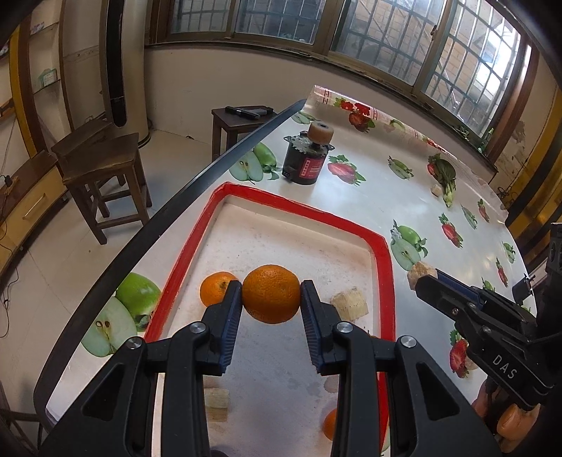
Between the orange at pixel (270,294) and the red tray at pixel (383,253), the one lying at greater depth is the red tray.
Between pixel (248,122) and pixel (260,385), the one lying at greater depth is pixel (248,122).
Between pixel (223,337) and pixel (117,204), the one lying at greater depth is pixel (117,204).
Between pixel (117,340) and pixel (388,120), the one lying at greater depth is pixel (388,120).
